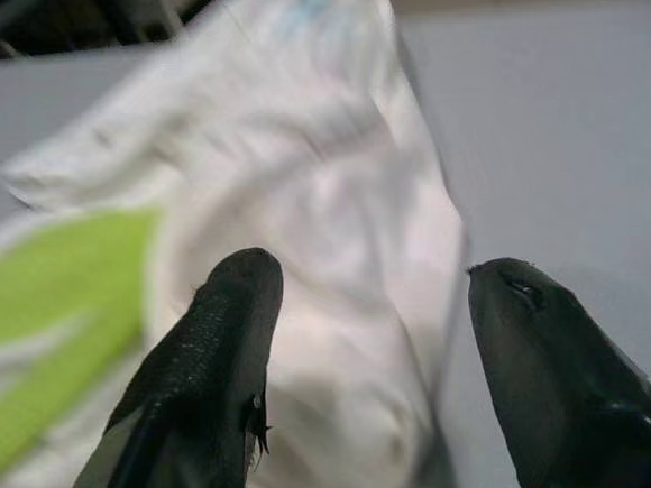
Which has the larger distance to the camera, the surface at [443, 432] or the surface at [194, 217]? Answer in a sentence. Answer: Comparing the surface at [443, 432] with the surface at [194, 217], the object at greater depth is the surface at [194, 217].
Could you work out the distance between the white cloth seen at [311, 251] and the surface at [194, 217]? Answer in a sentence. Answer: The white cloth seen at [311, 251] and the surface at [194, 217] sit about 41 mm from each other.
What distance is the white cloth seen at [311, 251] from the camera at? Answer in a sentence. Answer: From where the picture was taken, the white cloth seen at [311, 251] is about 160 mm away.
Does the surface at [235, 368] or the surface at [467, 213] sit farther from the camera? Answer in a sentence. Answer: Between the surface at [235, 368] and the surface at [467, 213], the one lying at greater depth is the surface at [467, 213].
Tell me how far into the scene the surface at [393, 211] sits, measured from the camera. Use a full sentence. Answer: The distance from the camera to the surface at [393, 211] comes out to 180 mm.
Judging from the image, how far is the surface at [17, 330] from the surface at [467, 213]? Reply in plain English. Answer: Straight-line distance, the surface at [17, 330] to the surface at [467, 213]: 178 mm.
Which has the larger distance to the camera, the surface at [311, 436] or the surface at [17, 330]? Answer in a sentence. Answer: Looking at the surface at [311, 436] and the surface at [17, 330], the one further back is the surface at [17, 330].
What is the direct line distance between the surface at [393, 211] and the surface at [235, 368]? Answer in a sentence. Answer: The vector from the surface at [393, 211] to the surface at [235, 368] has a length of 124 mm.
